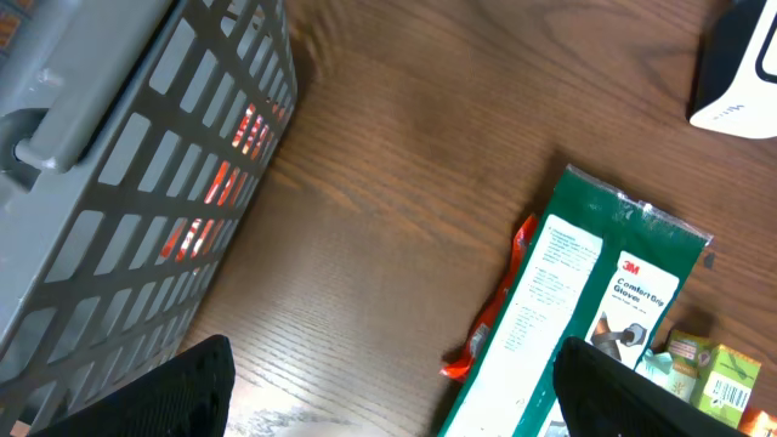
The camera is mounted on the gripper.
Q: If someone blew on the grey basket at [119, 220] from the side facing away from the middle of the photo, which way would it drift in the image, right or left?
A: right
Q: In a per-half count of items, which half's total, right or left, does the grey basket at [119, 220] not add to?
A: right
